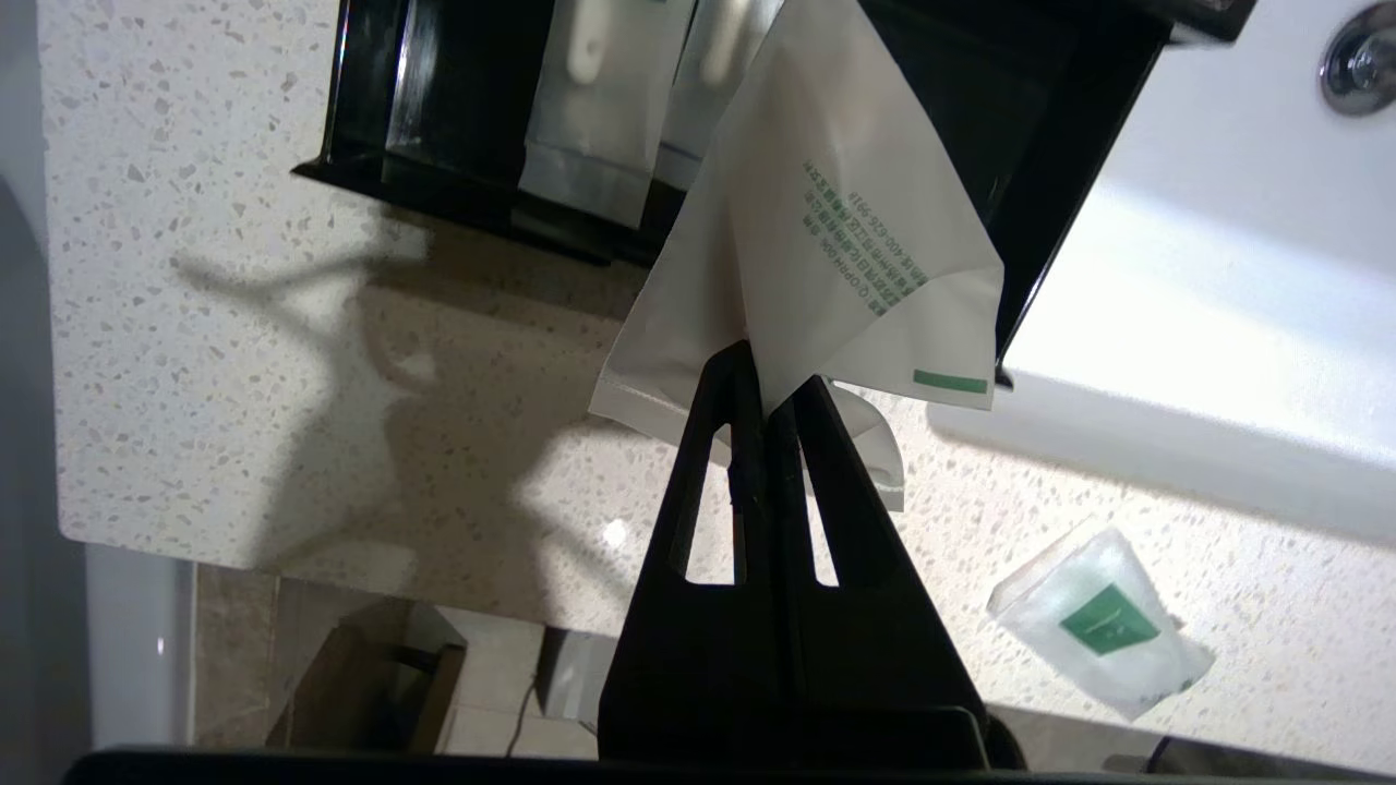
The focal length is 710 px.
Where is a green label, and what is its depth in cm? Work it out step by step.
Pixel: (1107, 623)
Edge pixels: (1089, 647), (1132, 605)
Span in pixels = sqrt((1132 - 1089)^2 + (647 - 605)^2) = 60 px
Actual span: about 2.6 cm
Depth = focal length * actual span / span in pixels = 710 * 2.6 / 60 = 30.8 cm
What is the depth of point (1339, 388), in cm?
30.6
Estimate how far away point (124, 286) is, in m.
0.244
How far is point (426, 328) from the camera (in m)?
0.260
